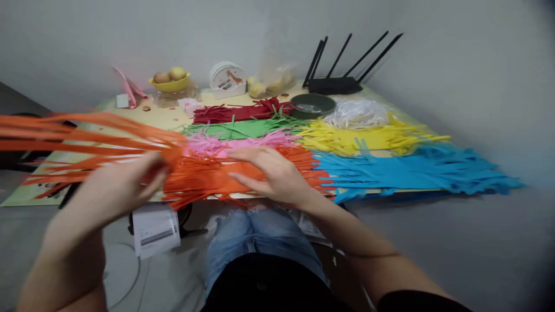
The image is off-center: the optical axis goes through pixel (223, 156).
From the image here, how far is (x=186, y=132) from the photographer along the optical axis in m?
0.560

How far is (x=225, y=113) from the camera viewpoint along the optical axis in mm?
601

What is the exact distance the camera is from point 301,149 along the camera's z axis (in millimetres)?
450

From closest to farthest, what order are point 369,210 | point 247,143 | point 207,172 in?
point 207,172
point 247,143
point 369,210

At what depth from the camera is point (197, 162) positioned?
1.471 ft

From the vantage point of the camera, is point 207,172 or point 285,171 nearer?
point 285,171

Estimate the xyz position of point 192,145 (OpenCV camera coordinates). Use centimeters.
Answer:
(-10.6, -5.1, 47.6)

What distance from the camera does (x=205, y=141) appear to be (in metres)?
0.473

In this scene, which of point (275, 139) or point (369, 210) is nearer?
point (275, 139)

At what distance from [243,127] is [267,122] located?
0.099 meters

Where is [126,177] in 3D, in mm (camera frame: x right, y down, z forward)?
(-105, 29, 149)

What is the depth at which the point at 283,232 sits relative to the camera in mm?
443

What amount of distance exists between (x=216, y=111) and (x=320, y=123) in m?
0.412

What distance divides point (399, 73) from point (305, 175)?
2.952ft

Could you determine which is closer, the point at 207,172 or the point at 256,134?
the point at 207,172

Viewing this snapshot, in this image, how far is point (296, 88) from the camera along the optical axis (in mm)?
705

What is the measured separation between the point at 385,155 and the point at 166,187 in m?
0.700

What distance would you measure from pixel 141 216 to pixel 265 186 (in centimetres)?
73.3

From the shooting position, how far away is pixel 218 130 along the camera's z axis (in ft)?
1.764

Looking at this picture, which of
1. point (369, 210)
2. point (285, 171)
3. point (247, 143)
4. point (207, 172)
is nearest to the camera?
point (285, 171)

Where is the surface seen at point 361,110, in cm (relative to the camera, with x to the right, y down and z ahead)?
(44.0, -19.7, 43.9)

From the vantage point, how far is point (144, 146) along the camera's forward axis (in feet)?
0.698

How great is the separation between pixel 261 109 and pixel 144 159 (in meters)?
0.595
